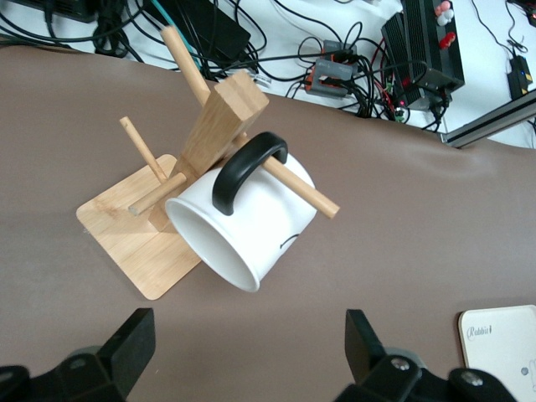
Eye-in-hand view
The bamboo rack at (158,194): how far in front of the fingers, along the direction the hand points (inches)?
About 3.8 inches
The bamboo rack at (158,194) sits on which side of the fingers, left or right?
Left
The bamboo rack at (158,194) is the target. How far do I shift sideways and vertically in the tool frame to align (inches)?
Left: 3.1 inches, up: 2.4 inches
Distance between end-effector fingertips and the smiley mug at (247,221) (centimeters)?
About 7.2 centimeters
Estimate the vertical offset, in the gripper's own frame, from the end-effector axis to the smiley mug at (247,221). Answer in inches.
Up: 1.8 inches
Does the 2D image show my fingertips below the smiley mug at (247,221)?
Yes
